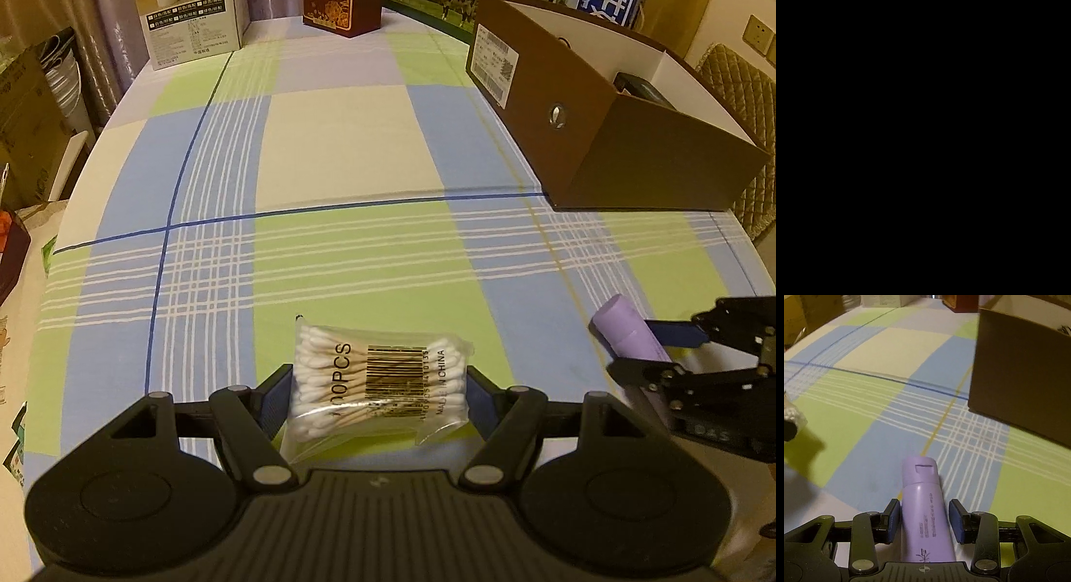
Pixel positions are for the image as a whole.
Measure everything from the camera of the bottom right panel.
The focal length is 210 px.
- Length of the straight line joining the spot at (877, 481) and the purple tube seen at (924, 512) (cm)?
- Roughly 7.6 centimetres
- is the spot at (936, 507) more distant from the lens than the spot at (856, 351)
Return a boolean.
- False
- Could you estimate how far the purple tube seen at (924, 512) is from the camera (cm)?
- Roughly 12.2 centimetres
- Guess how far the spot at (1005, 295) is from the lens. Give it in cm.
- Roughly 26.5 centimetres
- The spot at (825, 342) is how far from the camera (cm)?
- Roughly 39.1 centimetres
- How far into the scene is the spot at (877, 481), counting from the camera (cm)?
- Roughly 18.4 centimetres
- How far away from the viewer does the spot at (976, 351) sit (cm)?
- Roughly 18.3 centimetres
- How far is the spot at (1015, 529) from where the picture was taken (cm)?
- Roughly 8.3 centimetres
